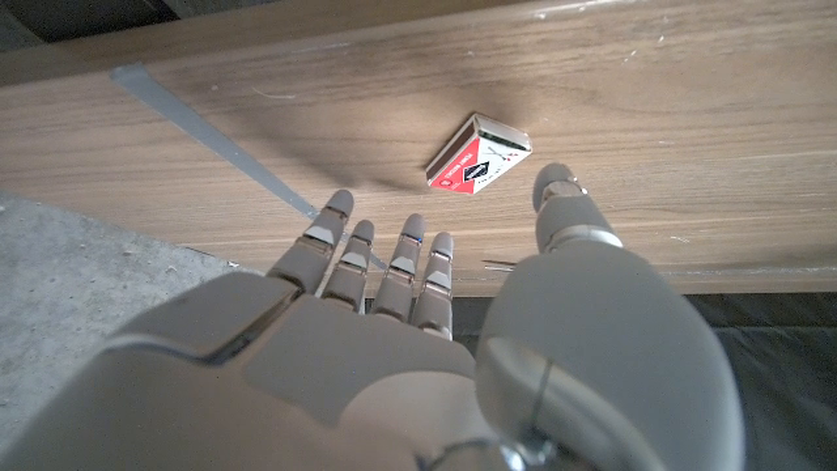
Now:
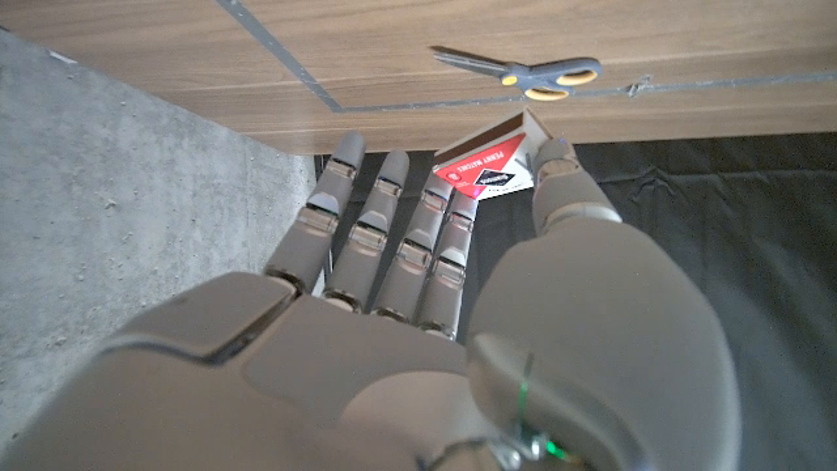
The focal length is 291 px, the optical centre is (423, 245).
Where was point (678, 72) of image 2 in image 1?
[668, 268]
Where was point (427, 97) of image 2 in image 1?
[472, 276]
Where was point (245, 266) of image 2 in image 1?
hidden
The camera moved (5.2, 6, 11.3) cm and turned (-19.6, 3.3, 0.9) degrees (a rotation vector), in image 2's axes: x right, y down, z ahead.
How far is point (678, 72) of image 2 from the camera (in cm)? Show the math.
Match in image 1: (668, 268)
Lens distortion: small, but non-square pixels can throw off triangulation
Depth ≈ 34.7 cm
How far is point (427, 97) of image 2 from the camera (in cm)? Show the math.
Match in image 1: (472, 276)
Lens distortion: small, but non-square pixels can throw off triangulation
Depth ≈ 40.4 cm
